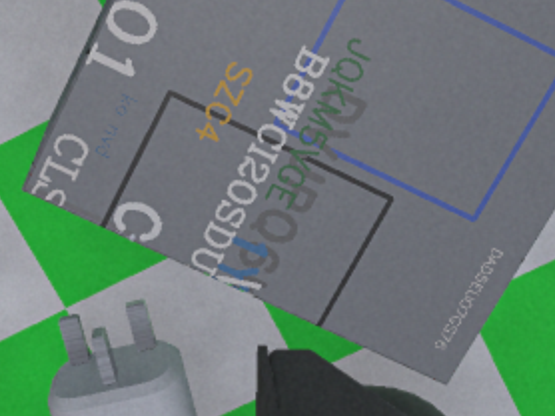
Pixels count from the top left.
Can you tell how far the box @ (354, 55) is from the camera, in cm? Return JSON. -> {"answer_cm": 30.4}
what is distance between the box @ (354, 55) and pixel (418, 225)
In cm, please. Return JSON. -> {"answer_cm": 4.8}
Find which of pixel (72, 299) and pixel (318, 315) lies farther from the camera. Return JSON. -> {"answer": "pixel (72, 299)"}
How much farther from the viewer is pixel (70, 27) than pixel (228, 111), in cm? Return JSON. -> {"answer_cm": 6.4}
Pixel (434, 47) — depth, in cm? Return JSON. -> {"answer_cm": 30.5}
